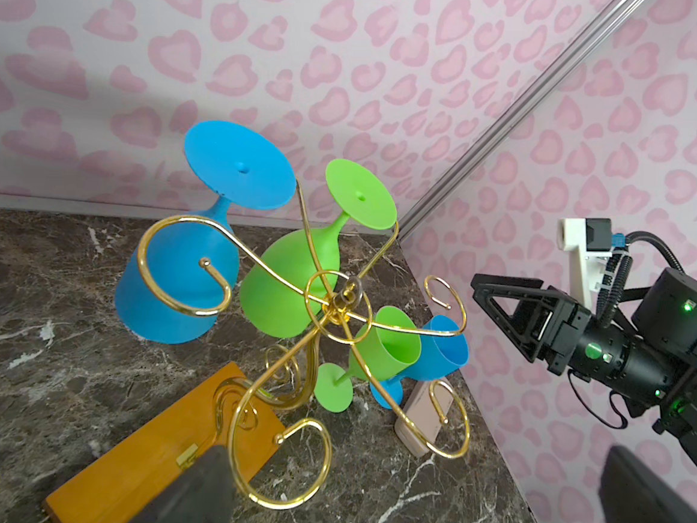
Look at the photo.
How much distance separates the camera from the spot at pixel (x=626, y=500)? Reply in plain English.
About 78 mm from the camera.
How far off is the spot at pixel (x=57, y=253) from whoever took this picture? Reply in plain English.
The camera is 555 mm from the spot at pixel (x=57, y=253).
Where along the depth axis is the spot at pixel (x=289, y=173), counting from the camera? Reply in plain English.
Around 314 mm.
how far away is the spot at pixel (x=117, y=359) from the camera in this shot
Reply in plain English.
I'd estimate 525 mm.
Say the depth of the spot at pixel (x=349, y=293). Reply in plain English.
Somewhere near 298 mm.
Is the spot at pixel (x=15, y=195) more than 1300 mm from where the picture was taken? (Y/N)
N
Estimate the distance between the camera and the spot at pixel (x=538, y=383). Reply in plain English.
The spot at pixel (x=538, y=383) sits about 829 mm away.
